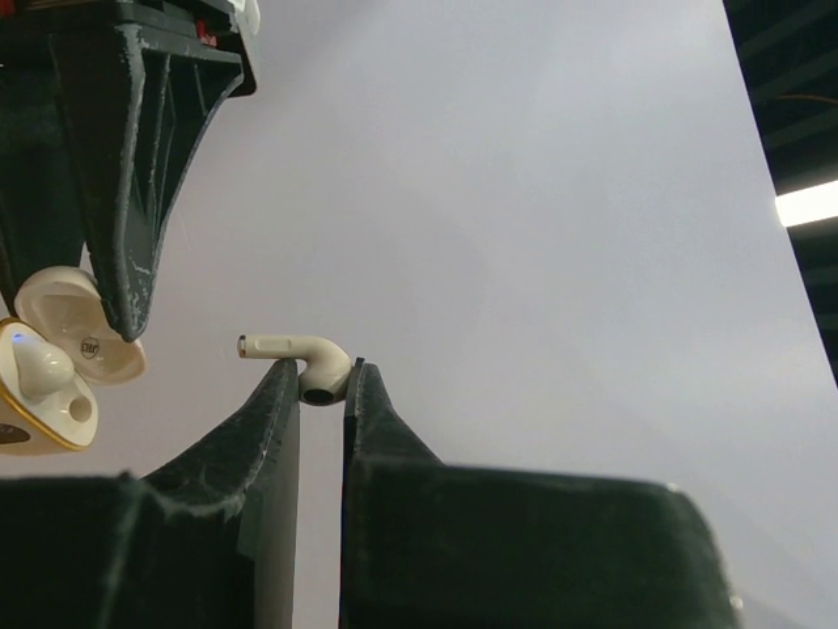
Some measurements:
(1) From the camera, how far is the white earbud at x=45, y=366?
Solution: 14.4 centimetres
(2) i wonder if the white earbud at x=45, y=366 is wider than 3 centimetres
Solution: no
